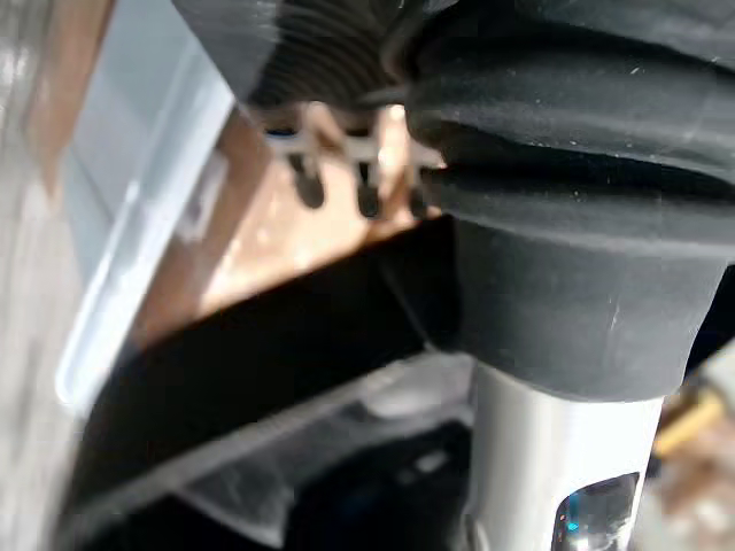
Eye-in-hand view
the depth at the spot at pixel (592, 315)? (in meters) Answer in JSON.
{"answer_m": 0.068}
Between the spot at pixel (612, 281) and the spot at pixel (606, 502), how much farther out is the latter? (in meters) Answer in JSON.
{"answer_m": 0.021}
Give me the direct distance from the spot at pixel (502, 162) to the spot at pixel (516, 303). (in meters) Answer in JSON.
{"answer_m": 0.029}
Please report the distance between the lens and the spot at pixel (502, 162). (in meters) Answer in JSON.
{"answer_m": 0.063}
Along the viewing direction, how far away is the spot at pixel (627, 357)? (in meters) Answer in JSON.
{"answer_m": 0.071}
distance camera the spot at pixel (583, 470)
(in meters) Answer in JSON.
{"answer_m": 0.082}
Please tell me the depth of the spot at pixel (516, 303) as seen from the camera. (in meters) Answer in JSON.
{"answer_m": 0.074}
